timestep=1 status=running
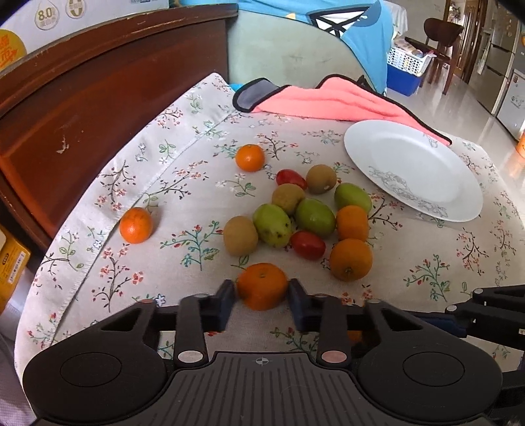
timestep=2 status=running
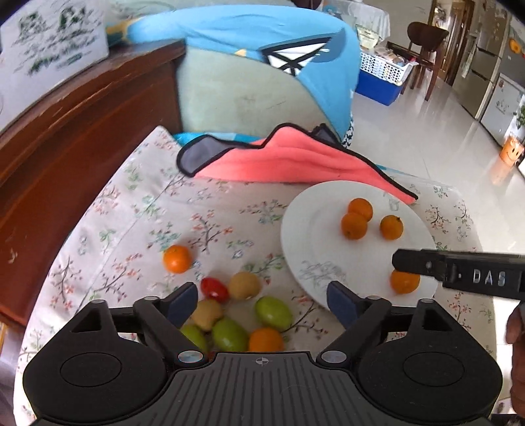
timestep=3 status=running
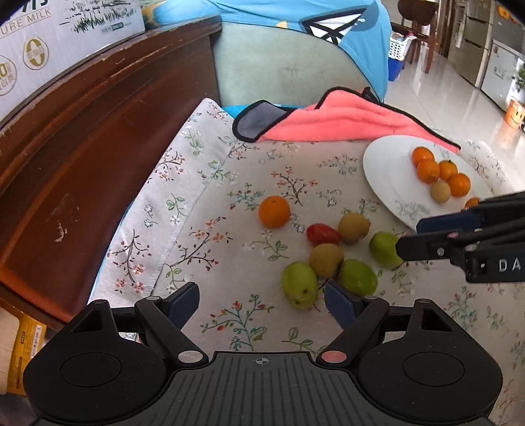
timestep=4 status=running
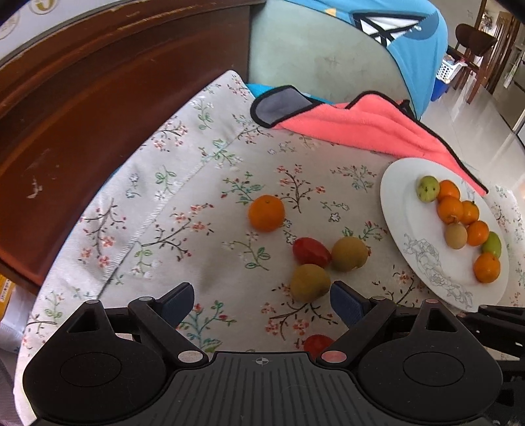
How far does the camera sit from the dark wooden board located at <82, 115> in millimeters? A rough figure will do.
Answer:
~138 millimetres
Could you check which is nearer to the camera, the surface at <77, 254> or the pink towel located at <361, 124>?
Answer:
The surface at <77, 254>
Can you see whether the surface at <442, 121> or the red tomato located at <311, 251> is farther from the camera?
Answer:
The surface at <442, 121>
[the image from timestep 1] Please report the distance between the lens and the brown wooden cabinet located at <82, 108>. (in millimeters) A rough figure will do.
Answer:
~168 millimetres
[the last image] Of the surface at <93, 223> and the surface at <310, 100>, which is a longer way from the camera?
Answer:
The surface at <310, 100>
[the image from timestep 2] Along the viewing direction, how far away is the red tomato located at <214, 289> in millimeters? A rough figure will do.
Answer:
~217 millimetres
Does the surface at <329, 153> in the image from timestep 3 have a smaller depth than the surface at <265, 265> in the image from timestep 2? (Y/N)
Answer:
N
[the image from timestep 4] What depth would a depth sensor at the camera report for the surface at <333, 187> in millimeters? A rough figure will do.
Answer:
~237 millimetres
